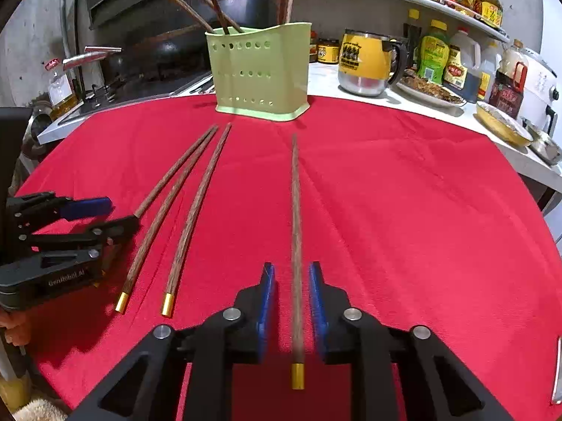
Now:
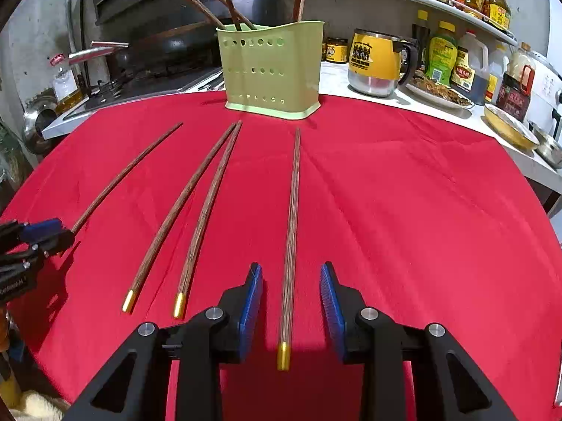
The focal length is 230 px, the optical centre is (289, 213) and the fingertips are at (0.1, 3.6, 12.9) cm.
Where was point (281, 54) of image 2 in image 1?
[269, 56]
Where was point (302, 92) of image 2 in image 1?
[290, 93]
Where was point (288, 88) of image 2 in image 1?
[276, 90]
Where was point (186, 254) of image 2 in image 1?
[174, 255]
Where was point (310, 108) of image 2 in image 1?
[298, 109]
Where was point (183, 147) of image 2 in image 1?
[174, 151]
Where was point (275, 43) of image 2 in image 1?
[262, 46]
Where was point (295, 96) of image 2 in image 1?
[283, 97]
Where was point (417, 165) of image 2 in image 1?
[405, 163]
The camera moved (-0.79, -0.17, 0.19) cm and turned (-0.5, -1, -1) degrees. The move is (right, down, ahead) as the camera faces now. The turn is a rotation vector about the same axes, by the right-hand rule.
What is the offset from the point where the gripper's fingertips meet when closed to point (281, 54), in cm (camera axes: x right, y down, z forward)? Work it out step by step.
Same point in image 1: (269, 56)
Lens distortion: too large to triangulate
Estimated depth ≈ 22.7 cm
Right of the camera ≈ -1.0 cm
Down from the camera ≈ -19.2 cm
From the fingertips = (right, down, depth) - fingertips = (-1.0, -19.2, 22.7) - (0.1, 3.6, 12.9) = (-1.1, -22.8, 9.8) cm
Between the fingers? no
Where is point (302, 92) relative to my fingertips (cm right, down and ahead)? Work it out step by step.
Same point in image 1: (290, 93)
Lens distortion: too large to triangulate
Estimated depth ≈ 27.1 cm
Right of the camera ≈ 1.7 cm
Down from the camera ≈ -16.0 cm
From the fingertips = (right, down, depth) - fingertips = (1.7, -16.0, 27.1) - (0.1, 3.6, 12.9) = (1.6, -19.6, 14.2) cm
Between the fingers? no
